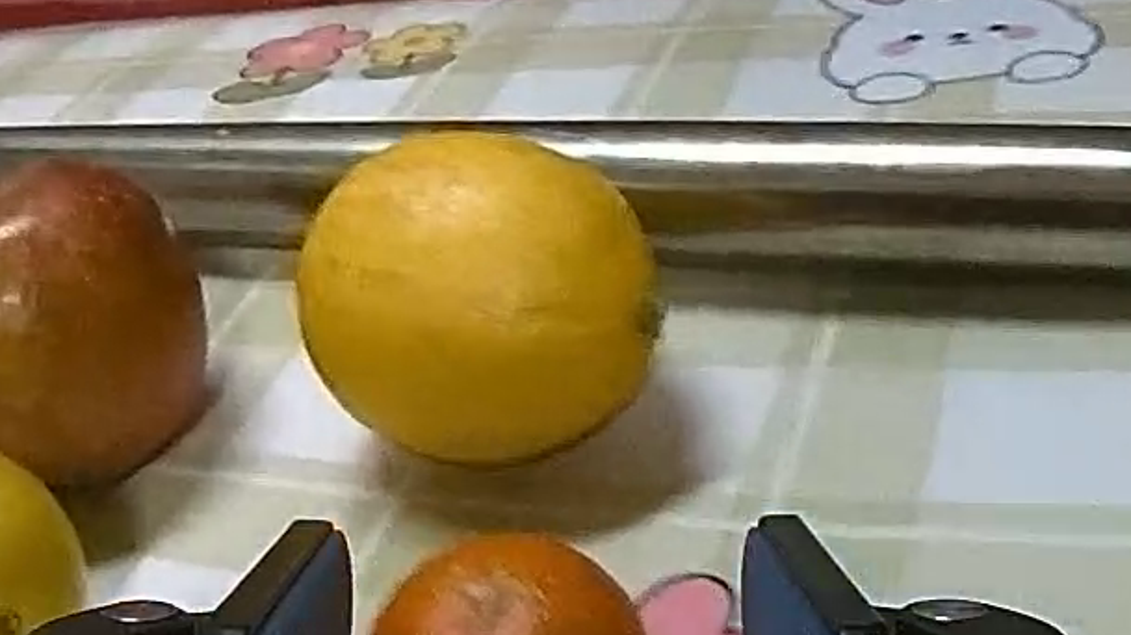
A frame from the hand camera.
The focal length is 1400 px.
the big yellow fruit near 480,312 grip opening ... 5.9 cm
